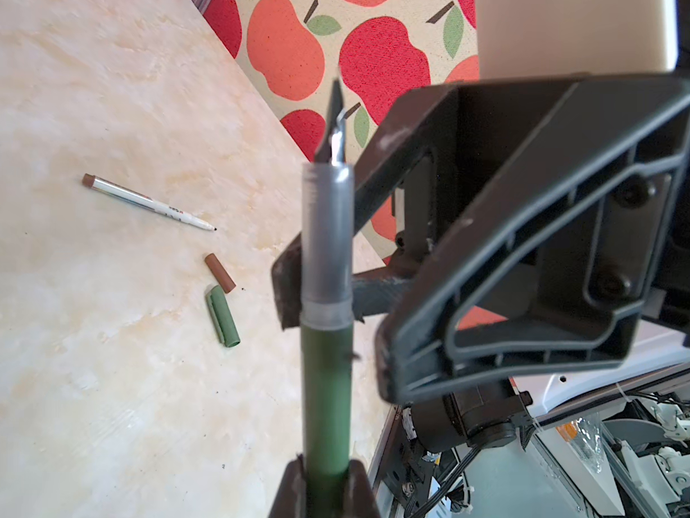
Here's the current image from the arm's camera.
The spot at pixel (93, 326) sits 26.9 cm from the camera.
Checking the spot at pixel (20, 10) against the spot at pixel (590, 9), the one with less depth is the spot at pixel (590, 9).
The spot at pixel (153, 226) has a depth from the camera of 35.6 cm.
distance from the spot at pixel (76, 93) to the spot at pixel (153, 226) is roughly 15.6 cm
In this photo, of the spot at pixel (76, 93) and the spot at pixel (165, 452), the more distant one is the spot at pixel (76, 93).
